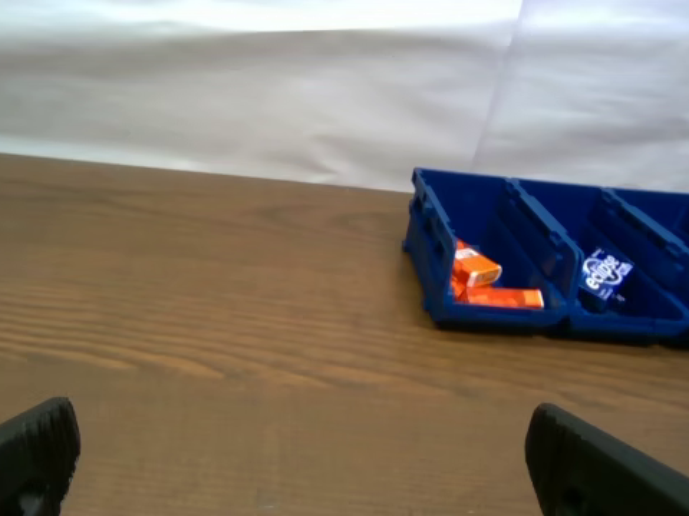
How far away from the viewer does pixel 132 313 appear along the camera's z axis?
34.9 centimetres

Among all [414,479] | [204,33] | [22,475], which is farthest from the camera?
[204,33]

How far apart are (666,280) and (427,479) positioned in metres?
0.275

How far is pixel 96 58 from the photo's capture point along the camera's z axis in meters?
0.514

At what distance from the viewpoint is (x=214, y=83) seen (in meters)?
0.537

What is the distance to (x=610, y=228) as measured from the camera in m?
0.474

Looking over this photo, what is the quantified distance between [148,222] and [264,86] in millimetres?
212

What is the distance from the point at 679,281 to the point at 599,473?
39.4 cm

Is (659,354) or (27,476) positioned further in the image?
(659,354)

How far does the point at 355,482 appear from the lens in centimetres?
26.5

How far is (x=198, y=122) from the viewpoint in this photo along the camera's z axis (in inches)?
22.02

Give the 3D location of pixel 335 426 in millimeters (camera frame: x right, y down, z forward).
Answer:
(-6, 106, 294)

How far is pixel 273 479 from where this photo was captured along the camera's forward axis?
256 millimetres

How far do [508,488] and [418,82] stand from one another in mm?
430

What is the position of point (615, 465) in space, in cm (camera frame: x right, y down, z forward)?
(4.0, 3.1, 7.3)

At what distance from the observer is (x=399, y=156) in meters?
0.594

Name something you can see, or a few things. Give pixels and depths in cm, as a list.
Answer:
- tray (425, 273): 42.2 cm
- white backdrop (204, 72): 53.0 cm

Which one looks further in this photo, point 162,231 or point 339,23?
point 339,23
